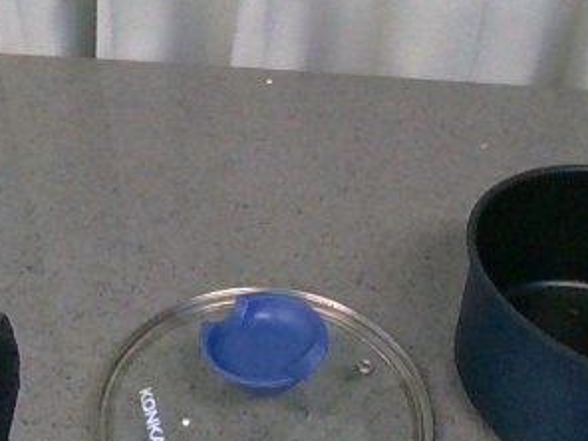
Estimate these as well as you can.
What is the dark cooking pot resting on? The dark cooking pot is resting on a grey speckled surface.
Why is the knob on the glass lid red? The knob on the glass lid is not red; it is blue.
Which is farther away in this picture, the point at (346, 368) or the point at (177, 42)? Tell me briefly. It's the point at (177, 42).
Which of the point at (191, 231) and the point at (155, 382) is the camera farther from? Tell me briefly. The point at (191, 231) is the farther one.
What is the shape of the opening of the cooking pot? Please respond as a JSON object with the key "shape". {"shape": "round"}
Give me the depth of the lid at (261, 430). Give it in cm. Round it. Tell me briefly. It's roughly 39 centimetres from the lens.
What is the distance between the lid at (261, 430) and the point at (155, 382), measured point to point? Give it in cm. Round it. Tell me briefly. 6 centimetres or so.
